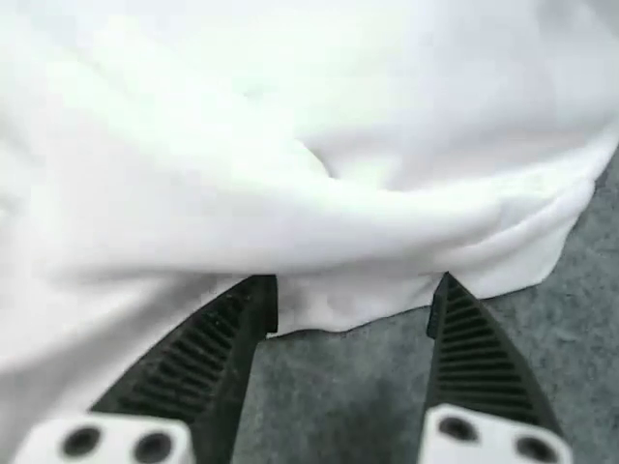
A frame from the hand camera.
- am i right that the white shirt located at <290, 145> is further from camera than the spot at <558, 449>
(yes/no)
- Yes.
- What is the depth value of the spot at <197, 104>?
- About 0.132 meters.
- Tell me how far into the scene the spot at <164, 283> sits, measured from the camera.
- About 0.132 meters.
- From this vantage point, how far off is the spot at <511, 326>?
- About 0.132 meters.
- Distance of the white shirt located at <290, 145> relative to the spot at <197, 104>?
- About 0.031 meters.
